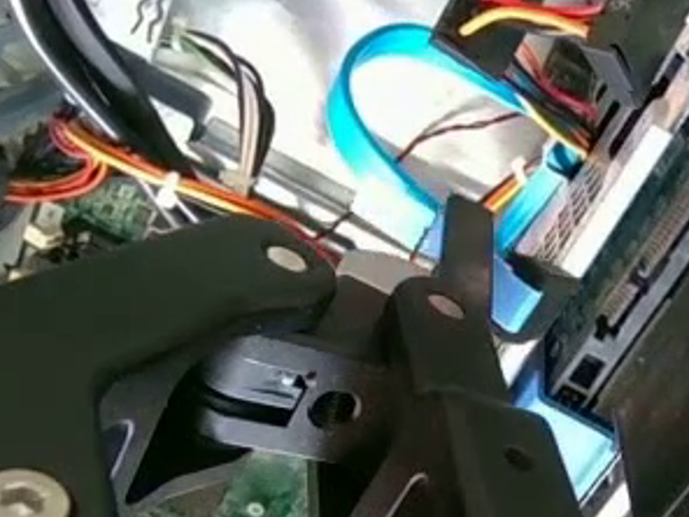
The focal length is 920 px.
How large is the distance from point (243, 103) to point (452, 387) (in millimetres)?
203

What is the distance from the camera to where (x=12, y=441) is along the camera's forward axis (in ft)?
0.240

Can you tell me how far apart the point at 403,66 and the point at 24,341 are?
0.869ft

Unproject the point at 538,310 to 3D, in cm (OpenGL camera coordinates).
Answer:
(3.1, -0.8, -14.4)

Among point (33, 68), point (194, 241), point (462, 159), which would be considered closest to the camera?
point (194, 241)

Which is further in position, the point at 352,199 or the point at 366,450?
the point at 352,199

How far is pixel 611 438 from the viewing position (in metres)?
0.194

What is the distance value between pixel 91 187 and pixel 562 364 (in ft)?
0.598

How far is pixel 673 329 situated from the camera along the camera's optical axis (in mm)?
187

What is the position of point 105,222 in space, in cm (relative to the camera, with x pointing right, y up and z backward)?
(-8.6, 1.2, -36.0)

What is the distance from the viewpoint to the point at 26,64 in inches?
11.91

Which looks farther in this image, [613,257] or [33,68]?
[33,68]

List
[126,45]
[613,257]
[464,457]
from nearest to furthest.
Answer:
[464,457] < [613,257] < [126,45]

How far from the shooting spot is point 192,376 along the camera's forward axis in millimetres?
105

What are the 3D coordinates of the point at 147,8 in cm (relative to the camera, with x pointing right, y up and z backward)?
(-5.4, 6.9, -28.1)

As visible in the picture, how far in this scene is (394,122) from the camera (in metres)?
0.342

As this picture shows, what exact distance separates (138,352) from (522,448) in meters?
0.037

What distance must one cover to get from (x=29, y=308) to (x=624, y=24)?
0.300ft

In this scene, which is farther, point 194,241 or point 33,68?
point 33,68

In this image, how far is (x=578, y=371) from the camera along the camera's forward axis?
196 mm

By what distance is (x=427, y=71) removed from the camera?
33.2 cm

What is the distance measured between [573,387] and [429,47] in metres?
0.081

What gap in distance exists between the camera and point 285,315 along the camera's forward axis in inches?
4.10
